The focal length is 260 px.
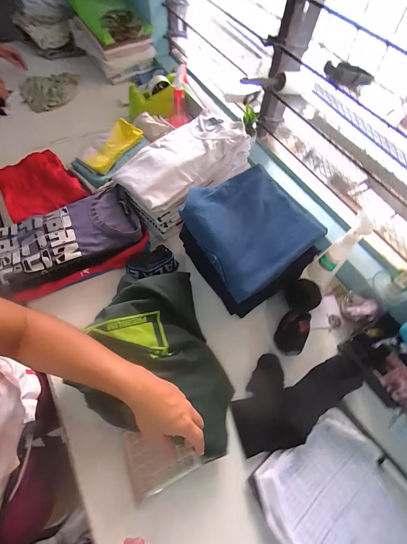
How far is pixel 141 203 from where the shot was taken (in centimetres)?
63.2

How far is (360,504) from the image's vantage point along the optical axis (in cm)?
44.2

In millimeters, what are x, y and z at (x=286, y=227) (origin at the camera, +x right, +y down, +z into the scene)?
(175, -93, 541)

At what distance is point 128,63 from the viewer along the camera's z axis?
986mm

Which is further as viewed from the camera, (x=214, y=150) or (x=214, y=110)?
(x=214, y=110)

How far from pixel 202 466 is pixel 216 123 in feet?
2.54

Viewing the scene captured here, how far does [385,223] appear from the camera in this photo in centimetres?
69.7

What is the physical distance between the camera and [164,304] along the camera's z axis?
547 millimetres

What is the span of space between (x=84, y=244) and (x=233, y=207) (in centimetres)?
34.7

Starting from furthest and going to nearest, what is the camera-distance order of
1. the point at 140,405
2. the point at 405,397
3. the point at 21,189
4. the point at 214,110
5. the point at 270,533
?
the point at 214,110, the point at 21,189, the point at 405,397, the point at 270,533, the point at 140,405

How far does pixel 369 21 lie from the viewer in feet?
2.15

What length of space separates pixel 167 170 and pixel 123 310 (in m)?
0.34

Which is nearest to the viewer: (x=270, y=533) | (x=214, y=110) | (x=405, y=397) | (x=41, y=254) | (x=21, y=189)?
(x=270, y=533)

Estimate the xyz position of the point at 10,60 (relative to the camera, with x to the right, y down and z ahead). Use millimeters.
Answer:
(-710, -779, 949)

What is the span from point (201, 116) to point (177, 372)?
65.6cm

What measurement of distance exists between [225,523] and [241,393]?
19.8cm

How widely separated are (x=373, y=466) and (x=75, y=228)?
2.520 ft

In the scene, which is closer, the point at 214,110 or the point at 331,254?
the point at 331,254

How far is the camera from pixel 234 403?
521 millimetres

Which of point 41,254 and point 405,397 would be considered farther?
point 41,254

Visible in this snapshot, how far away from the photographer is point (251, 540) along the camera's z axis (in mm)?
411

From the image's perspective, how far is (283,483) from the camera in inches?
17.65

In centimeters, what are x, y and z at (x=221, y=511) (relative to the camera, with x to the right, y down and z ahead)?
(3.1, 40.0, 43.2)
